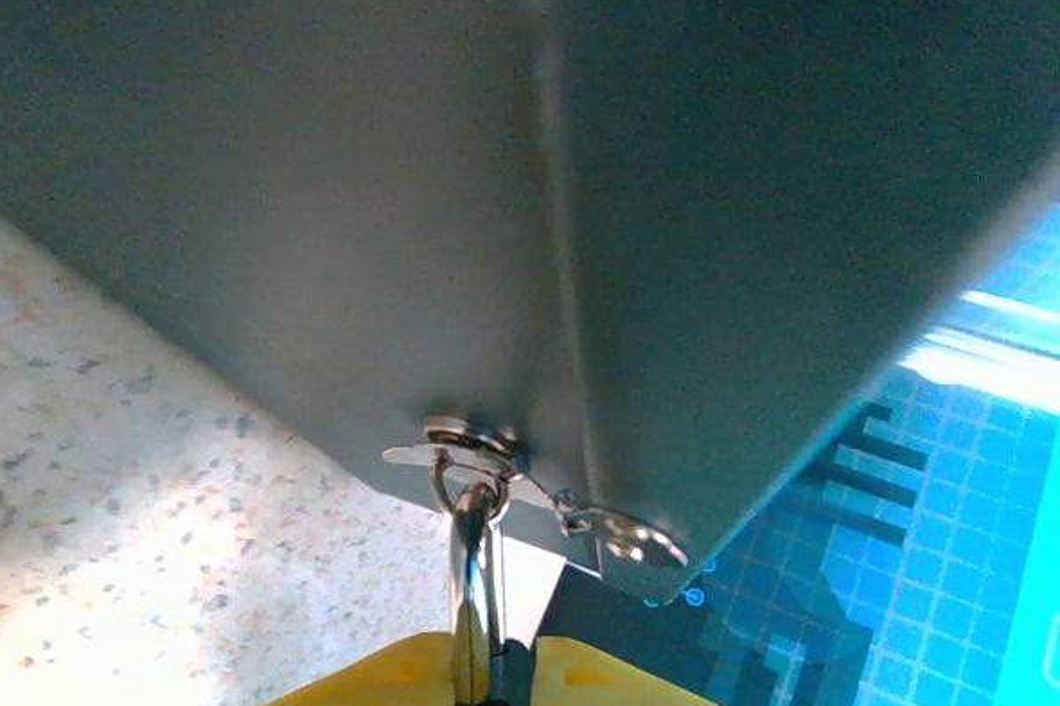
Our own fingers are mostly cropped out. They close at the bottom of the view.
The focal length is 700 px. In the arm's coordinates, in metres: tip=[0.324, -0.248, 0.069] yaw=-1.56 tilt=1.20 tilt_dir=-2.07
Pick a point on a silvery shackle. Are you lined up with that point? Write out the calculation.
Silvery shackle: pixel (477, 564)
Where the gripper would land if it went straight down: (141, 511)
Offset right in the image ≈ 0.005 m
Offset up in the image ≈ 0.023 m, after correcting for the viewing angle (in raw pixels, the point is below the landing spot)
Image right, in the arm's axes = (cos(yaw), sin(yaw)) = (cos(-1.56), sin(-1.56)) = (0.011, -1.000)
Image up, in the arm's axes = (-sin(yaw), cos(yaw)) = (1.000, 0.011)
Move = offset right * image right + offset up * image up = 0.005 * (0.011, -1.000) + 0.023 * (1.000, 0.011) = (0.023, -0.005) m
Goal = tip + move = (0.324, -0.248) + (0.023, -0.005) = (0.347, -0.253) m
Distance to move = sqrt(0.023^2 + (-0.005)^2) = 0.024 m
Lined up (within 0.02 m)? 0.024 >= 0.02, so no
